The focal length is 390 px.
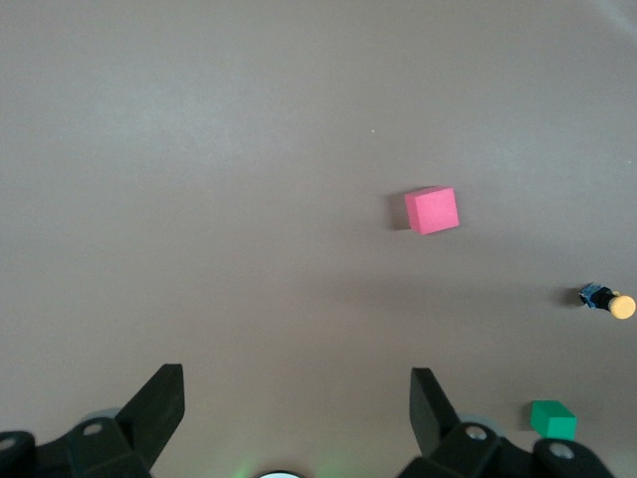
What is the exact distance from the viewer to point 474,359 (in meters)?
0.693

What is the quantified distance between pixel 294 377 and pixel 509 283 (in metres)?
0.412

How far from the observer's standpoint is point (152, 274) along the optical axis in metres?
0.639

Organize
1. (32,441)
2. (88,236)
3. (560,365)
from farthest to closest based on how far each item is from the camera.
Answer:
(560,365), (88,236), (32,441)

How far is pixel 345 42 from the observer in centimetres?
58.6

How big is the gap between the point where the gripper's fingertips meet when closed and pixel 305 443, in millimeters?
627

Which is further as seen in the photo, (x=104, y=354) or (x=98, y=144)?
(x=104, y=354)

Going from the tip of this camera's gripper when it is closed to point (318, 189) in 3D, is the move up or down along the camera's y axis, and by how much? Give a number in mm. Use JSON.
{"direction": "up", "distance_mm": 149}

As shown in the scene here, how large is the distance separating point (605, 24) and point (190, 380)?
894 millimetres

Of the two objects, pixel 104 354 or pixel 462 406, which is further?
pixel 462 406

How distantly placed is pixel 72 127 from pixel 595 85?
2.719 ft

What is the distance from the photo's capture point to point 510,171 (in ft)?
2.077

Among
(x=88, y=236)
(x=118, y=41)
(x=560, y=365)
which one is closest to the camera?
(x=118, y=41)

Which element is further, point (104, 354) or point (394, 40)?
point (104, 354)

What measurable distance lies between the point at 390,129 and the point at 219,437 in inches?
24.35

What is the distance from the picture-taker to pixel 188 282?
644 mm

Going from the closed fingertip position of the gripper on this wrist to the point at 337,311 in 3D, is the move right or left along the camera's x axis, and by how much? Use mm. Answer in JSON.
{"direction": "right", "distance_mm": 38}

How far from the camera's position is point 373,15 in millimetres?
581

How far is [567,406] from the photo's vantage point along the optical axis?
718 millimetres

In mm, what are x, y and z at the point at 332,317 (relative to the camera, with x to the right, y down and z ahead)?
(19, 127, 666)

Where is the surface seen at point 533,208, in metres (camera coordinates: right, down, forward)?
(0.358, -0.058, 0.646)

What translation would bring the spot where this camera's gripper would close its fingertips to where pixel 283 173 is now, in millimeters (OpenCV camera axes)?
(-51, -173, 454)

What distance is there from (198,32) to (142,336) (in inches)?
19.61

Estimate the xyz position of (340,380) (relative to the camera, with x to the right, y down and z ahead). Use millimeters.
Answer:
(34, 246, 689)

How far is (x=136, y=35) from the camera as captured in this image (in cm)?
57.1

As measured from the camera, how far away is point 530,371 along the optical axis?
0.702 metres

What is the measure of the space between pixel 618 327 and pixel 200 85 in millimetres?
831
